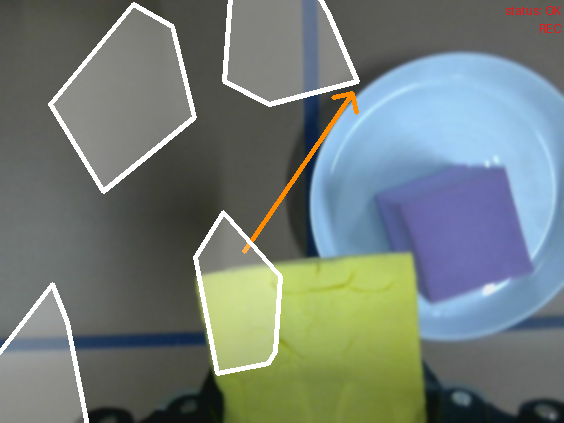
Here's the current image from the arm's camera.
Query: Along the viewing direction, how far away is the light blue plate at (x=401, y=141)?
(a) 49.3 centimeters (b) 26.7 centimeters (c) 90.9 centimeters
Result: (b) 26.7 centimeters
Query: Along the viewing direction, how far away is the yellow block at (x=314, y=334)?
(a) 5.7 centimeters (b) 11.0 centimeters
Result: (b) 11.0 centimeters
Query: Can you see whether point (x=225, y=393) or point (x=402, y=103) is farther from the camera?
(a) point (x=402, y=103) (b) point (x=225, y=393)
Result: (a) point (x=402, y=103)
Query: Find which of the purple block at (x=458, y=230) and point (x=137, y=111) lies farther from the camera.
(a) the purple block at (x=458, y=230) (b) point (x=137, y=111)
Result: (b) point (x=137, y=111)
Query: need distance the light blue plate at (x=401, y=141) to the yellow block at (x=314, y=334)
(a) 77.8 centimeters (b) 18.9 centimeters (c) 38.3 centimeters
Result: (b) 18.9 centimeters
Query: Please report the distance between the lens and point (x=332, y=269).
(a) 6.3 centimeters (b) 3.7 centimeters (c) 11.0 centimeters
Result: (c) 11.0 centimeters
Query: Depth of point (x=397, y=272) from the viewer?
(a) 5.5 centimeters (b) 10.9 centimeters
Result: (b) 10.9 centimeters
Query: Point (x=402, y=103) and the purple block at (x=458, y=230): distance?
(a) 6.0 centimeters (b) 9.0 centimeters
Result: (b) 9.0 centimeters
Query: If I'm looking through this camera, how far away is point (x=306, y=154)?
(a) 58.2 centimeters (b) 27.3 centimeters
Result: (b) 27.3 centimeters
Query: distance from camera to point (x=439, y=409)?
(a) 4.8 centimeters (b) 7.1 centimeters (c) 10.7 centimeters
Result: (c) 10.7 centimeters
